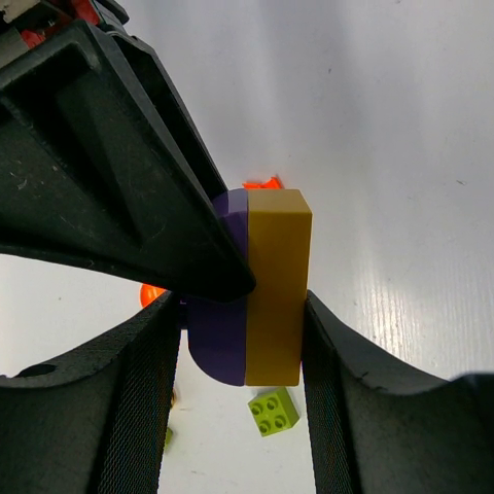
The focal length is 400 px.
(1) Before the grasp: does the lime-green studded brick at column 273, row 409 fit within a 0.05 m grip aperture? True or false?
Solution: True
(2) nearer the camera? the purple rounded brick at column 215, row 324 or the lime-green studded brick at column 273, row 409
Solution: The purple rounded brick
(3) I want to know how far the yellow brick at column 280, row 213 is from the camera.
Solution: 0.122 m
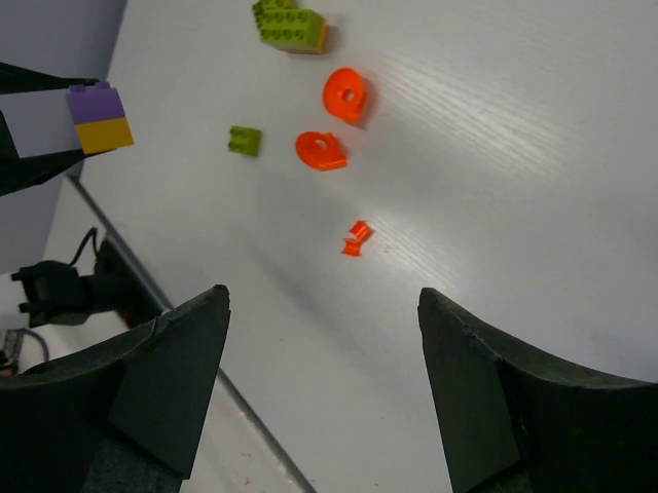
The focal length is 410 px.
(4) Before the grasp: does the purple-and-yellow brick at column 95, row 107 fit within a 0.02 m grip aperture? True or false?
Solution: False
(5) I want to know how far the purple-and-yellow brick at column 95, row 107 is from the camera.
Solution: 0.275 m
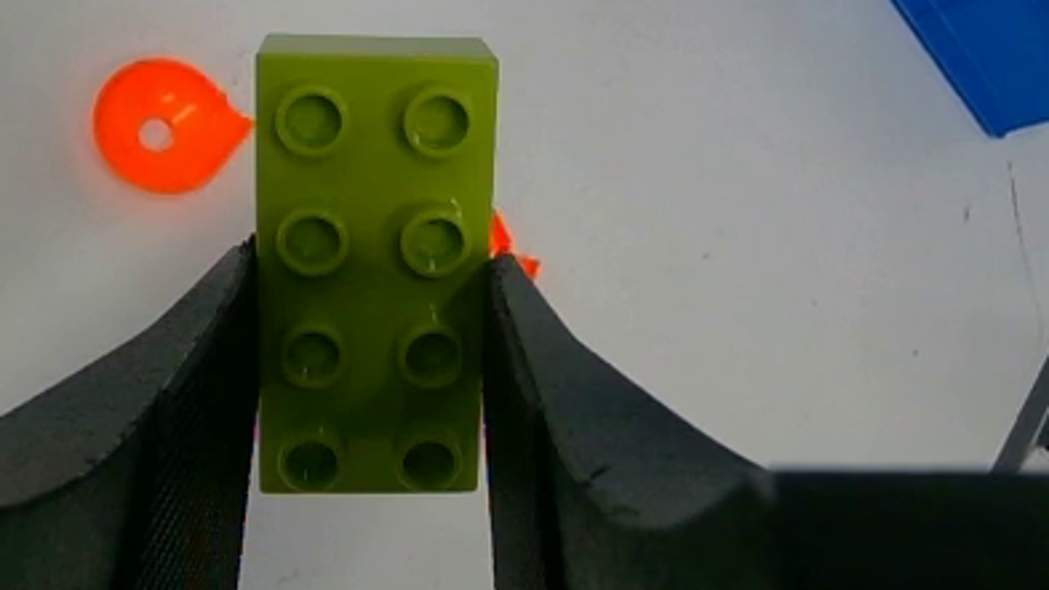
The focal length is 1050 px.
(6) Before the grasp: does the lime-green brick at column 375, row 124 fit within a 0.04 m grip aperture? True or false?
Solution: True
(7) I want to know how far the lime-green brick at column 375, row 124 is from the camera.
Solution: 0.134 m
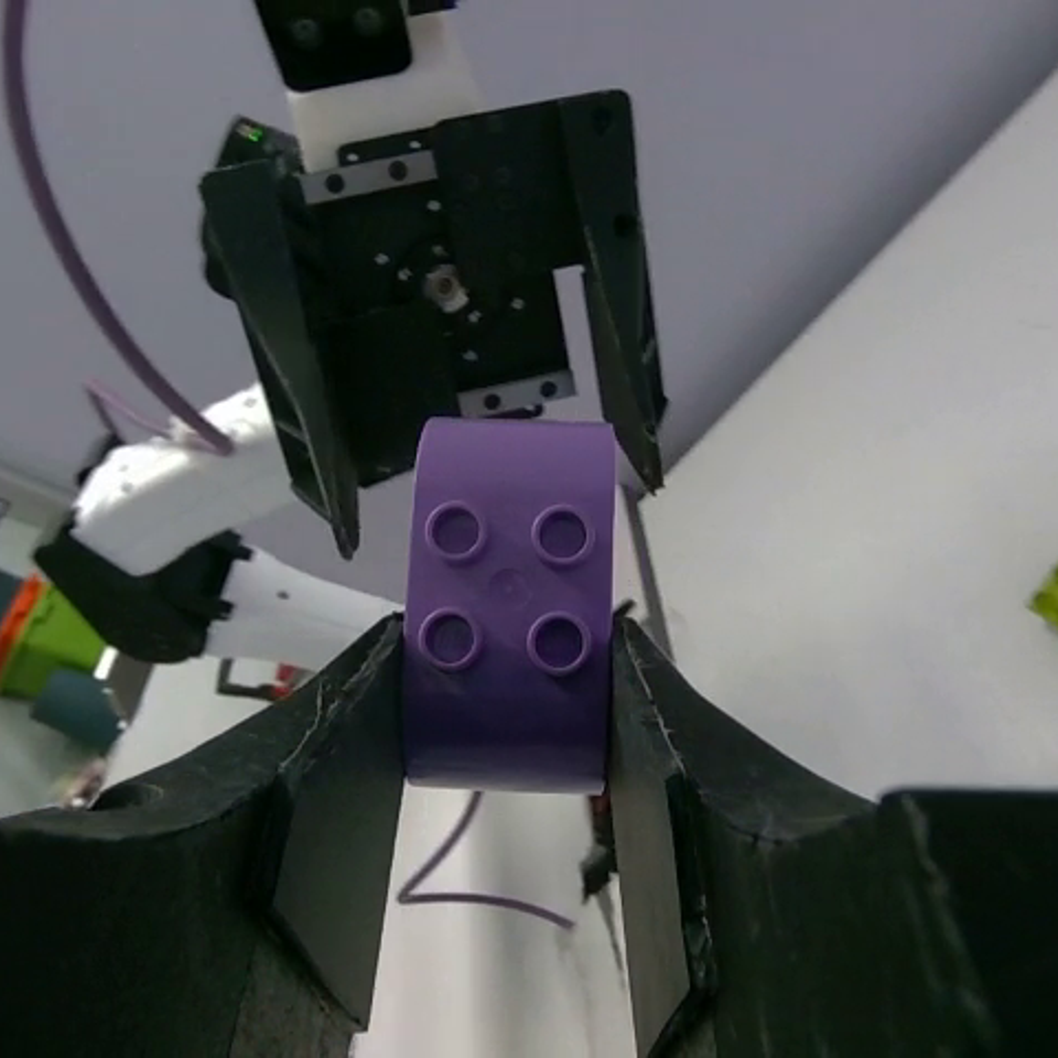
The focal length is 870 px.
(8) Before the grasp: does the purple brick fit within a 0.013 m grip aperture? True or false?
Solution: False
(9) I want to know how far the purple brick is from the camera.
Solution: 0.135 m
